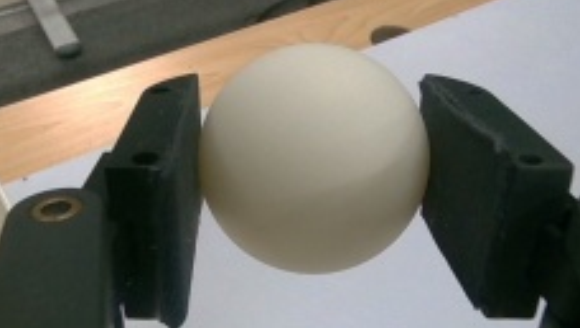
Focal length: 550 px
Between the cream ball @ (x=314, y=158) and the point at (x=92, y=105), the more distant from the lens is the point at (x=92, y=105).
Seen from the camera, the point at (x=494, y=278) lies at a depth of 8.9 centimeters.
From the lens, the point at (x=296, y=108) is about 10.1 centimeters away.
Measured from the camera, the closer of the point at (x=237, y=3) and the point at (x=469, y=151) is the point at (x=469, y=151).
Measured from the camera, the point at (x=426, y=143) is 10.9 centimeters away.
